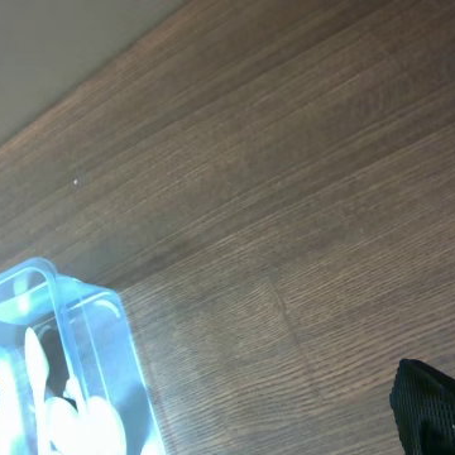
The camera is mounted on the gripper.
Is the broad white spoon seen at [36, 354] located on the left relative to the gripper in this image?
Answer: yep
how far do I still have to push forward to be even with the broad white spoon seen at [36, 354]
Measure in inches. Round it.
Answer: ~9 in
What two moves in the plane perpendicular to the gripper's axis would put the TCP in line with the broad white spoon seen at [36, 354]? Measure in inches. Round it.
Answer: left by 6 in; down by 8 in
